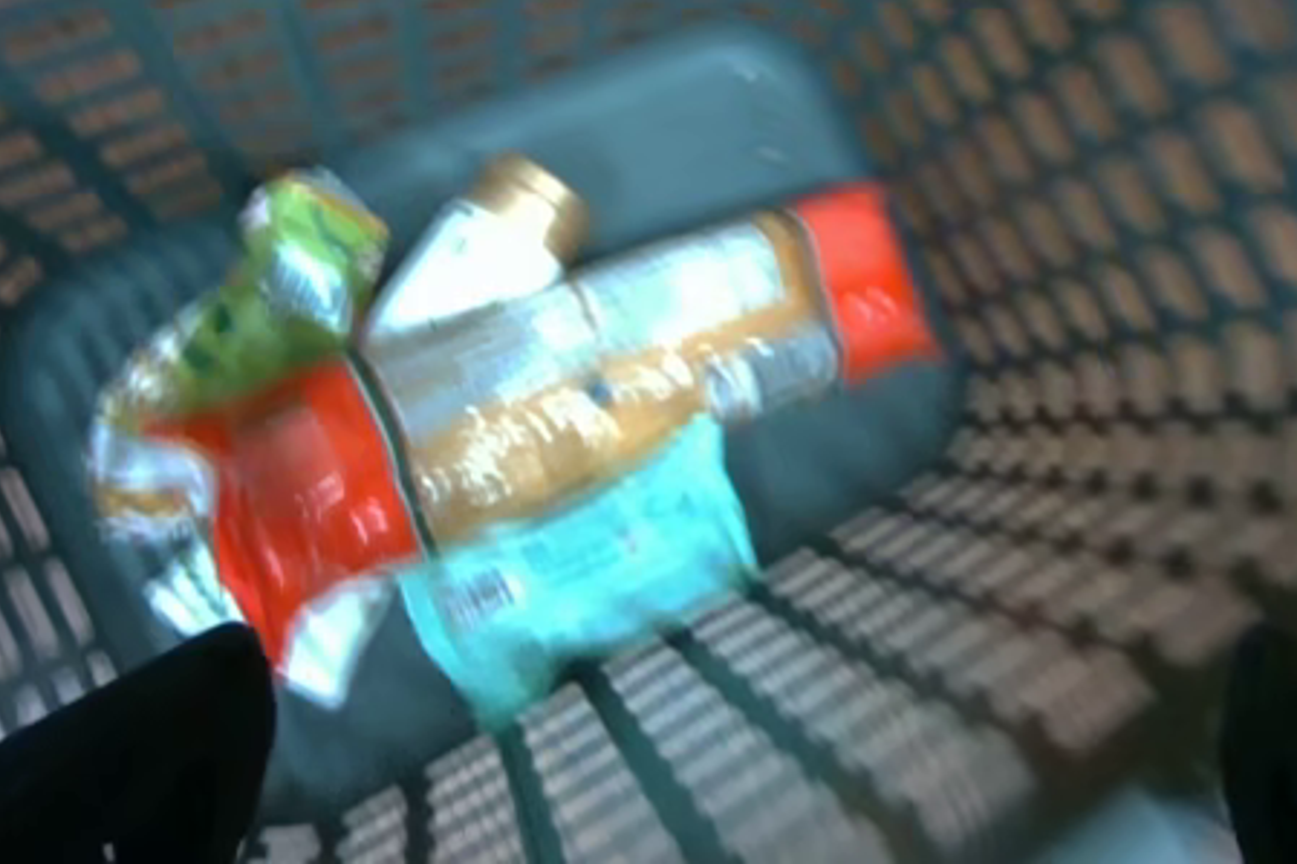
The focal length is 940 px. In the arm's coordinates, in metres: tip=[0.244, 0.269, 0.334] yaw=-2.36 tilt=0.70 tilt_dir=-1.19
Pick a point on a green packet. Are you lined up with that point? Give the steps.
Green packet: at (564, 588)
Where the gripper would land if lowered straight down: (498, 560)
Offset right in the image ≈ 0.025 m
Offset up in the image ≈ -0.011 m
Image right, in the arm's axes = (cos(yaw), sin(yaw)) = (cos(-2.36), sin(-2.36)) = (-0.710, -0.704)
Image up, in the arm's axes = (-sin(yaw), cos(yaw)) = (0.704, -0.710)
Move = offset right × image right + offset up × image up = 0.025 × (-0.710, -0.704) + (-0.011) × (0.704, -0.710) = (-0.025, -0.010) m
Target = tip + move = (0.244, 0.269) + (-0.025, -0.010) = (0.219, 0.259) m
Length of the move = √((-0.025)² + (-0.010)²) = 0.027 m
Lined up (within 0.02 m)? 0.027 ≥ 0.02, so no
